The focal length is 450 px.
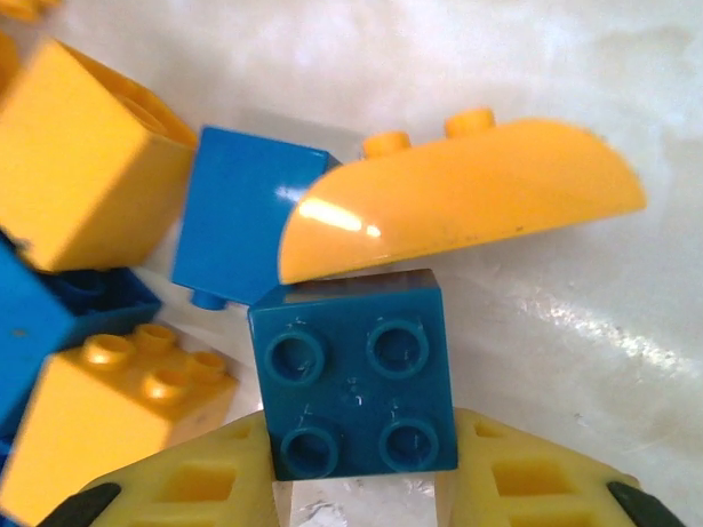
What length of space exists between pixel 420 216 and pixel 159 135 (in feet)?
0.192

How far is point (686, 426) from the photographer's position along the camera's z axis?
0.099m

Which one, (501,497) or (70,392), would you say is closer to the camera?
(501,497)

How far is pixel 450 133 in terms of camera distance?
8.1cm

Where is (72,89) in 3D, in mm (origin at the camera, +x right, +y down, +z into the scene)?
(-58, -36, 93)

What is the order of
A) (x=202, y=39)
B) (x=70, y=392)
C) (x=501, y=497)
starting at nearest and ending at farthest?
(x=501, y=497) → (x=70, y=392) → (x=202, y=39)

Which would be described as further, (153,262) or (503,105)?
(153,262)

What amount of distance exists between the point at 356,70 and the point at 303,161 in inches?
1.21

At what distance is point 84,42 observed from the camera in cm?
12.8

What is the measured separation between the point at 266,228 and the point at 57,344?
51 mm

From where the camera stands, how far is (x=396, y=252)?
80 millimetres

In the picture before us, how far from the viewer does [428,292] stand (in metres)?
0.072

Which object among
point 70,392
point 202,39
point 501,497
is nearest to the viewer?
point 501,497

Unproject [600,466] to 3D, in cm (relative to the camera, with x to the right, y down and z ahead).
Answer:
(3.8, 3.1, 6.8)

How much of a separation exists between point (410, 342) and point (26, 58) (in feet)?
0.461

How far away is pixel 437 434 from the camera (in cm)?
7.3

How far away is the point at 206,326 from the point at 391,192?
70 millimetres

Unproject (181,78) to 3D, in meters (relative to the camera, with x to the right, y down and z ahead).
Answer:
(-0.046, -0.050, 0.122)

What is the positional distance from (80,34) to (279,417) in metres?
0.123

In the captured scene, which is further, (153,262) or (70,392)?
(153,262)

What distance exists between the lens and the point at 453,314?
0.109 meters

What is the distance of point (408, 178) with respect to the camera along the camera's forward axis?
79 mm

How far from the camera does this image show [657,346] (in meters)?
0.100
